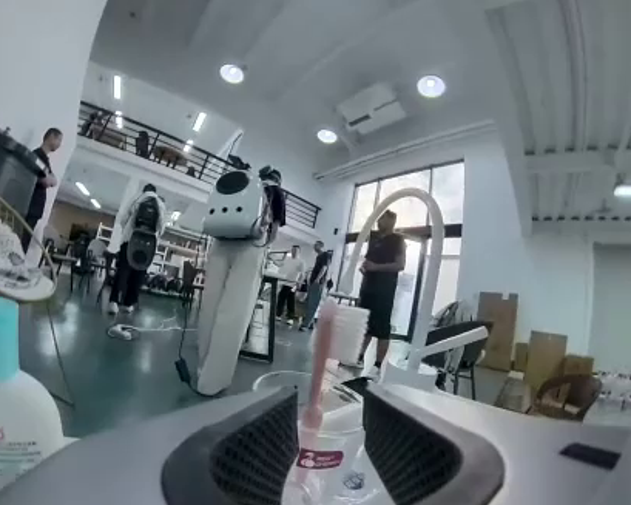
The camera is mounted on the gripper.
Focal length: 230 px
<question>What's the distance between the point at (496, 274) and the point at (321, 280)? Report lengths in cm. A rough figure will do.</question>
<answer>326 cm</answer>
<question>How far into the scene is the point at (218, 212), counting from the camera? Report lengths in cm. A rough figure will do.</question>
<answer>112 cm</answer>
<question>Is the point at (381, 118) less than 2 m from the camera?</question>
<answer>No</answer>
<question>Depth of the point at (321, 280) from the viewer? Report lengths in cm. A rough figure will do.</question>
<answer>438 cm</answer>
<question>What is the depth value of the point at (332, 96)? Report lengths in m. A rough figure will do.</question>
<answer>5.25 m</answer>
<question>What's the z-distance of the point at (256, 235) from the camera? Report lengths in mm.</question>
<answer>1184 mm</answer>
